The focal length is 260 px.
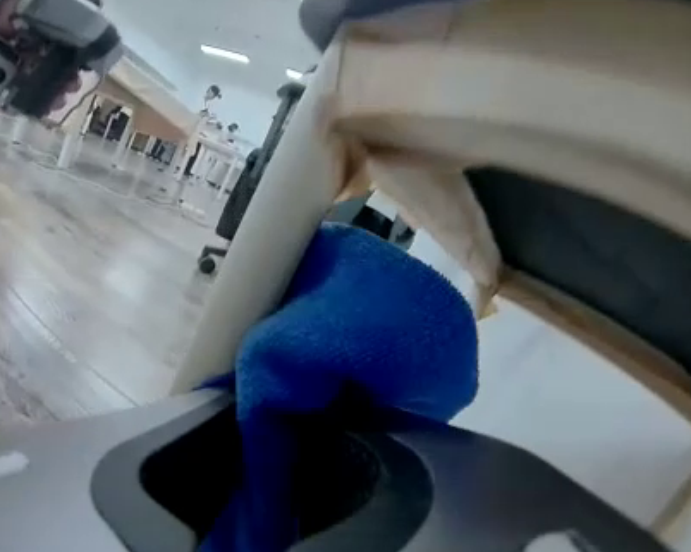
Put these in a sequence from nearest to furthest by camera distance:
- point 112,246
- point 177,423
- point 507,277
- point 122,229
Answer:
point 177,423
point 507,277
point 112,246
point 122,229

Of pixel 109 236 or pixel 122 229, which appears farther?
pixel 122 229

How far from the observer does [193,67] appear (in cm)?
391.4

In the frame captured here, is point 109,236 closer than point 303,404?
No

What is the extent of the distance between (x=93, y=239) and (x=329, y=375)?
0.925 metres

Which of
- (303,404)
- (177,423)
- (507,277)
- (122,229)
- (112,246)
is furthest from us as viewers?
(122,229)

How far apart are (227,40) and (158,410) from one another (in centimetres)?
643.4

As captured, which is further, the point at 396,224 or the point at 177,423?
the point at 396,224

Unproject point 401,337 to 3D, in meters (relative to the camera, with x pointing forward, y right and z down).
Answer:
(0.087, 0.019, 0.020)

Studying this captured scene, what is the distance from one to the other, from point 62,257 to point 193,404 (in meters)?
0.735

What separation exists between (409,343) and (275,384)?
0.045 metres

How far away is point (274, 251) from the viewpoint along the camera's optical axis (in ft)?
0.280

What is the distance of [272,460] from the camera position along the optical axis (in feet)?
0.248

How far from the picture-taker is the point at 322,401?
3.22 inches

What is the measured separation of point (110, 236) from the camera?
2.146ft

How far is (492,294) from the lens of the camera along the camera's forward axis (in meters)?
0.309

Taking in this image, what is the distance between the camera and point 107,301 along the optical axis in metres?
0.406

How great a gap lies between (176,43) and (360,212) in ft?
21.623

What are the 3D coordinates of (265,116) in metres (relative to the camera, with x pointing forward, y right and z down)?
(4.762, -1.531, -3.408)

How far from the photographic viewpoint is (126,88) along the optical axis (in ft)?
3.317

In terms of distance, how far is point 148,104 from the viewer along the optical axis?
4.080 ft

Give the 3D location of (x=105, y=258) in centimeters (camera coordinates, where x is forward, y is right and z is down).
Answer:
(52.8, -66.4, -4.5)
